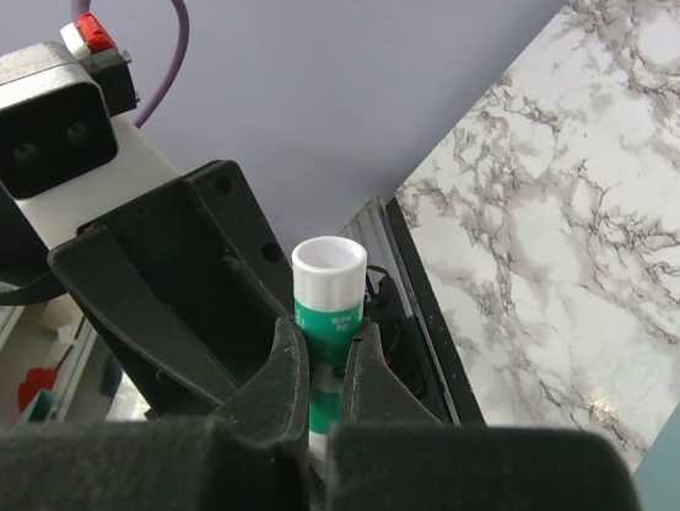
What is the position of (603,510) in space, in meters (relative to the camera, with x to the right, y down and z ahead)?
(0.017, 0.016, 0.029)

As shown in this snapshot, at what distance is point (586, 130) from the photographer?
49.9cm

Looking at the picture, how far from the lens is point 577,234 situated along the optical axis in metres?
0.451

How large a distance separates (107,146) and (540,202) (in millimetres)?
443

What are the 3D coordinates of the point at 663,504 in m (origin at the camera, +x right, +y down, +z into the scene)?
(0.211, 0.162, 0.300)

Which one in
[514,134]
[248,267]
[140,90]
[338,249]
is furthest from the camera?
[140,90]

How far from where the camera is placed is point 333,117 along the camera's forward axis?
0.723m

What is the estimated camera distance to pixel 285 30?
2.112 ft

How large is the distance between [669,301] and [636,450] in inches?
4.49

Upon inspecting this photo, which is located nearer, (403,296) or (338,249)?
(338,249)

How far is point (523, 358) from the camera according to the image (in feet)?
1.439

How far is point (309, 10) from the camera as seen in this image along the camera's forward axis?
0.633m

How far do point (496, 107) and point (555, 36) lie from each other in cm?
11.0

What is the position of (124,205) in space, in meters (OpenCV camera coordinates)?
(-0.081, -0.019, 0.185)

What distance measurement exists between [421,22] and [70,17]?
438 millimetres

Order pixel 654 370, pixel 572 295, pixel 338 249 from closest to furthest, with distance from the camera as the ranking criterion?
pixel 338 249 < pixel 654 370 < pixel 572 295

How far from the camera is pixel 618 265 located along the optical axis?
15.83 inches

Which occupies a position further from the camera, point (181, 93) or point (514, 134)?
point (181, 93)

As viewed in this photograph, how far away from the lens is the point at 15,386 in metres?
2.204

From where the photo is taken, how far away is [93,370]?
2708mm

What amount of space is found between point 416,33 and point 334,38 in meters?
0.114

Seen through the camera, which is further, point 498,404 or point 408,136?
point 408,136

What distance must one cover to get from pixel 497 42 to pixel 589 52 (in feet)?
0.538
